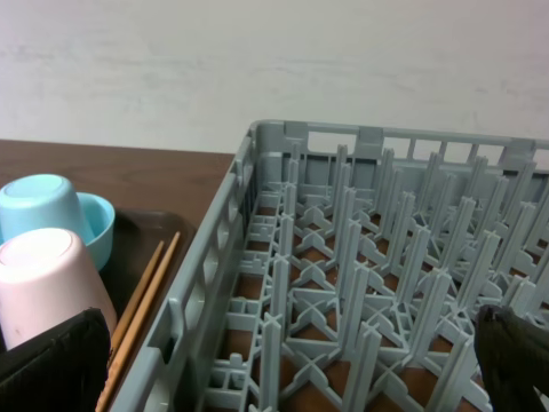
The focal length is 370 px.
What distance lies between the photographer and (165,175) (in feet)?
1.773

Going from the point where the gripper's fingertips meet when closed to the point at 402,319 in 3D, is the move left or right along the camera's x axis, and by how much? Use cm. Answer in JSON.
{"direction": "right", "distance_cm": 10.1}

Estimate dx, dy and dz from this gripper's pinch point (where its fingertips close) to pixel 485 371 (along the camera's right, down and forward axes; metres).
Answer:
(0.043, 0.001, -0.016)

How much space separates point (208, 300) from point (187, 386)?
0.054m

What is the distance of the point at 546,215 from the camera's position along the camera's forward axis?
1.283ft

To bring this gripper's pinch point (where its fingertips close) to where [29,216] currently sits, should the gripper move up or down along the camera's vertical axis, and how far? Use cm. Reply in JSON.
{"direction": "up", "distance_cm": 2.6}

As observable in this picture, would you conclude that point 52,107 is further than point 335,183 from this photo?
Yes

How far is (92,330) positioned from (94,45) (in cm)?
57.5

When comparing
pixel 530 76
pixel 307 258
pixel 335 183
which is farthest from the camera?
pixel 530 76

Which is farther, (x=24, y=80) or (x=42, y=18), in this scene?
(x=24, y=80)

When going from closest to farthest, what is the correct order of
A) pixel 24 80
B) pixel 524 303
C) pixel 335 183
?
pixel 524 303, pixel 335 183, pixel 24 80

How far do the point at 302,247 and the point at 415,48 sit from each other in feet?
1.100

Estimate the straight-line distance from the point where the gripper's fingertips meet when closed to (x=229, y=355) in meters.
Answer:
0.195

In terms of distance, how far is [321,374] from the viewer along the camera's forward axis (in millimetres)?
244

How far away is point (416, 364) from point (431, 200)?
0.230 meters

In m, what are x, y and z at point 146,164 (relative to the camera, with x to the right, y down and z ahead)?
(-0.195, -0.064, 0.573)

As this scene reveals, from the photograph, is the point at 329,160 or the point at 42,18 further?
the point at 42,18

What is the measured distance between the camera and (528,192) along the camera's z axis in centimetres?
43.9

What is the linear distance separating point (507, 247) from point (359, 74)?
0.309 metres

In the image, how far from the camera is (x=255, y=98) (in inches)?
22.16

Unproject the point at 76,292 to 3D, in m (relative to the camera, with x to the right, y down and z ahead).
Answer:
(-0.135, 0.059, 0.254)

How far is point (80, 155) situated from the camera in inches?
23.48

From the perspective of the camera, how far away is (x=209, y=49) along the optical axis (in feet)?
1.751

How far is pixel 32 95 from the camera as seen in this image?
1.944 ft

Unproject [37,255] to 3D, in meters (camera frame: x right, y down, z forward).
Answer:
(-0.154, 0.032, 0.244)

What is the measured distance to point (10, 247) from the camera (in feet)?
0.818

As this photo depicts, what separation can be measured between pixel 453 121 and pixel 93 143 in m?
0.579
